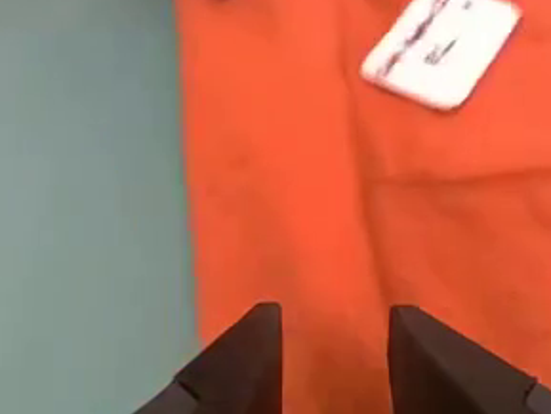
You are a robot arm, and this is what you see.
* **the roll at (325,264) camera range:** 0.191m
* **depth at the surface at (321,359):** 0.173m
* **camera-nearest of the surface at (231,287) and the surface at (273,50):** the surface at (231,287)
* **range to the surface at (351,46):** 0.241m
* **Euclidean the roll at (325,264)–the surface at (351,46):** 0.095m
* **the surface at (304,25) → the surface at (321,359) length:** 0.132m
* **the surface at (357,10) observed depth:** 0.249m
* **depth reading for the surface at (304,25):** 0.242m
